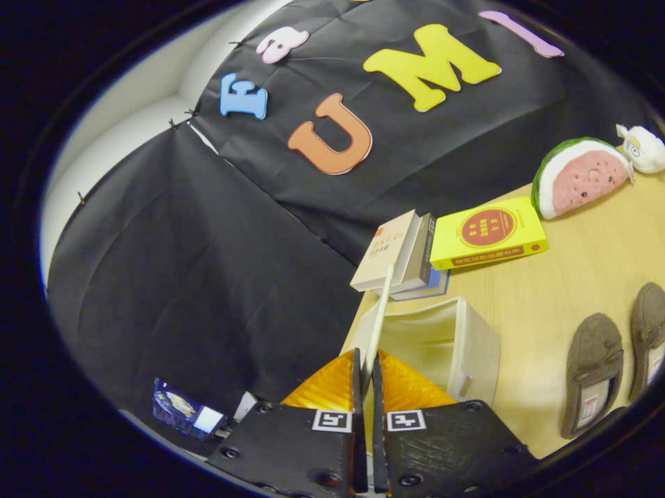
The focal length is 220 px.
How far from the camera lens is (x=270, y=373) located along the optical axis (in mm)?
884

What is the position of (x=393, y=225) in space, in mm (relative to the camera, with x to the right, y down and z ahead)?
(192, -88, 687)

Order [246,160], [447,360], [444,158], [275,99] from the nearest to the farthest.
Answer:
1. [447,360]
2. [444,158]
3. [275,99]
4. [246,160]

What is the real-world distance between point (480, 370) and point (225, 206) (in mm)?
1113

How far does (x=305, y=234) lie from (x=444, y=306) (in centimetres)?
85.3

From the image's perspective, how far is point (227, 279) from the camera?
92.0cm

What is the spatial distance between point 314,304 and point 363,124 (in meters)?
0.884

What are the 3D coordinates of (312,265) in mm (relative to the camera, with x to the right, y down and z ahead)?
(-96, 89, 1036)

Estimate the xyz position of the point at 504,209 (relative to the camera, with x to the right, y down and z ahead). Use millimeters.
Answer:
(410, -115, 416)

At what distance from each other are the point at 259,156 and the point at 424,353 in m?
1.045

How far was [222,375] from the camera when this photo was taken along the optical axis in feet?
2.636

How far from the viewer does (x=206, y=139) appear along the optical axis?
957 mm

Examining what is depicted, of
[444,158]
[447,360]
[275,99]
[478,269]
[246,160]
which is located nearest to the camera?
[447,360]

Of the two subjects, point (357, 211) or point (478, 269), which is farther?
point (357, 211)

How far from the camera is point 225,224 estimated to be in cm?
95.1

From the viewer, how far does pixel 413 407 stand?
0.067 m

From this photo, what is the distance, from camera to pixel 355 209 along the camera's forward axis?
36.30 inches

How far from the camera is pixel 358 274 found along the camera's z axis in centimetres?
62.7

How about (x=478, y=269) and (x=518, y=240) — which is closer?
(x=518, y=240)

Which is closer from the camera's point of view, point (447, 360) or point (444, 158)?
point (447, 360)

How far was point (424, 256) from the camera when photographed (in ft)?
1.725

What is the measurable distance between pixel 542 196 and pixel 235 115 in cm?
123.3

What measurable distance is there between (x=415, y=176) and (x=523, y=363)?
0.727 metres
